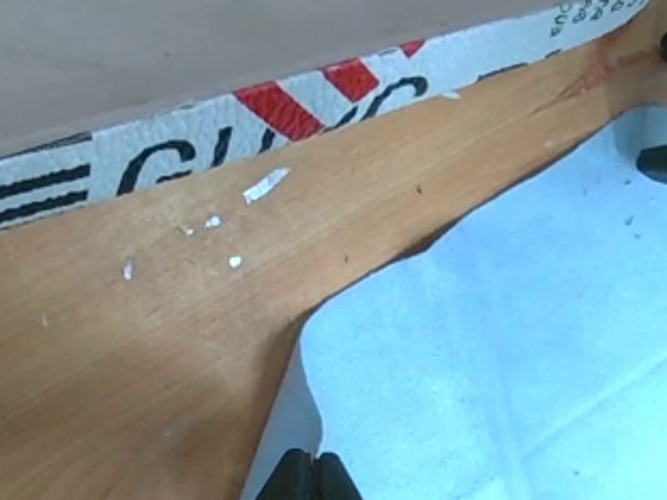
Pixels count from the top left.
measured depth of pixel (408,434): 0.178 meters
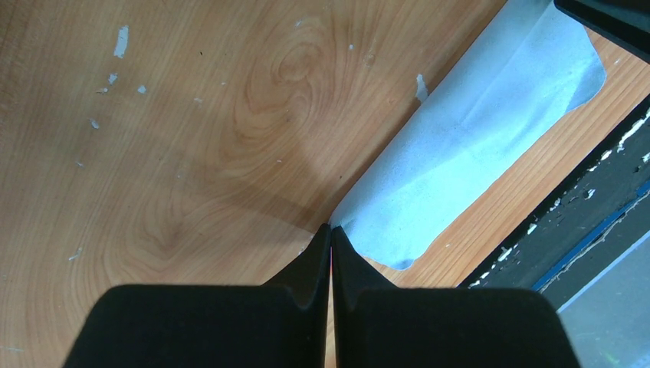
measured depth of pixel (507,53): 0.131 meters
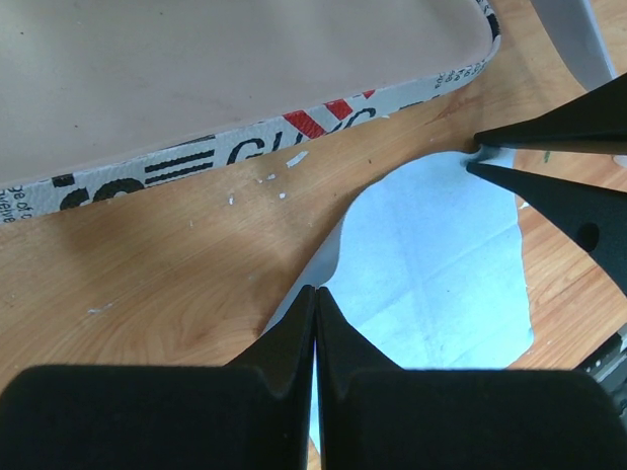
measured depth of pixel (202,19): 0.120 meters
